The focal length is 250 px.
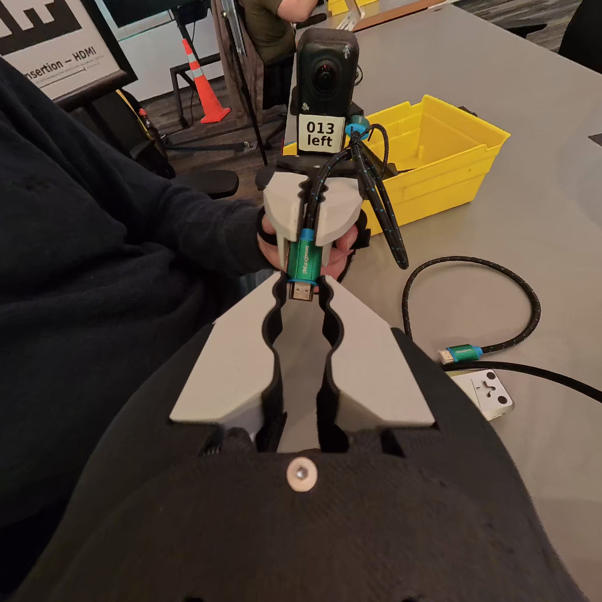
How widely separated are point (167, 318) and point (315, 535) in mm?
295

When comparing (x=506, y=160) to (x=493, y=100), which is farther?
(x=493, y=100)

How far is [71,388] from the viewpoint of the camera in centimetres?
20.9

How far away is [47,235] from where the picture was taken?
210mm

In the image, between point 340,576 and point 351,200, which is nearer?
point 340,576

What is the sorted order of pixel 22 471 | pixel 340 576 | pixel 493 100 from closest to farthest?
pixel 340 576 → pixel 22 471 → pixel 493 100

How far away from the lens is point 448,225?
16.02 inches

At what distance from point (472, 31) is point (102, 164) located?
4.376 ft

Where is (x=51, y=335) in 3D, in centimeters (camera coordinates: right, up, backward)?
(-20.3, -2.8, -20.5)

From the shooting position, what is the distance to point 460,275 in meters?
0.351

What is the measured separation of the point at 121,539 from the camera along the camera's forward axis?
4.1cm

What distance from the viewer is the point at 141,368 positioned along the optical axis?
0.836ft

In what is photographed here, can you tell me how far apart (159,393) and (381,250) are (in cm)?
39.5

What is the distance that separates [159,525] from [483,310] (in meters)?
0.373

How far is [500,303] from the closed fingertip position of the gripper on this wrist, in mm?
300

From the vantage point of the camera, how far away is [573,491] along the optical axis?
0.694 feet

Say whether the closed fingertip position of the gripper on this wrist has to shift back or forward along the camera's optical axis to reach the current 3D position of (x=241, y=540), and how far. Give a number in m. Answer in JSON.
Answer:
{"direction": "back", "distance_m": 0.111}

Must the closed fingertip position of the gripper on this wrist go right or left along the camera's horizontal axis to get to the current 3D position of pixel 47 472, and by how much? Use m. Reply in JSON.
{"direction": "left", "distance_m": 0.202}

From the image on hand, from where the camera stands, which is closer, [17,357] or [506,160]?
[17,357]

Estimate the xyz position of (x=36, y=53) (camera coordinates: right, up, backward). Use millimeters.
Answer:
(-478, 448, -457)

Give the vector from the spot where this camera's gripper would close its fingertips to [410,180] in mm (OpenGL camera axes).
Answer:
(152, 153, -199)

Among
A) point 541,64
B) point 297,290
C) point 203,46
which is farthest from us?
point 203,46

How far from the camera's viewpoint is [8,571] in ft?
0.647

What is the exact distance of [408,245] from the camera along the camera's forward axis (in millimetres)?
403

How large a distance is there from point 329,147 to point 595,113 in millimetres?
638

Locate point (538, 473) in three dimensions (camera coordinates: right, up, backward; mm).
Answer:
(209, -152, -222)

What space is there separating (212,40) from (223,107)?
0.948 meters
